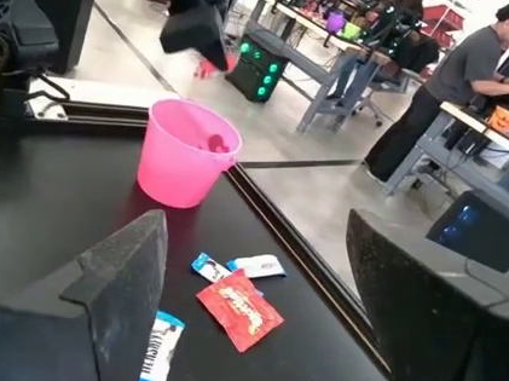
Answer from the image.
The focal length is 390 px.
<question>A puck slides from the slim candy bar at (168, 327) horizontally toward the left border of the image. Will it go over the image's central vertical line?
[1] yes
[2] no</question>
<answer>2</answer>
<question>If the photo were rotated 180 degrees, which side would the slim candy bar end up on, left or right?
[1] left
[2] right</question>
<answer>2</answer>
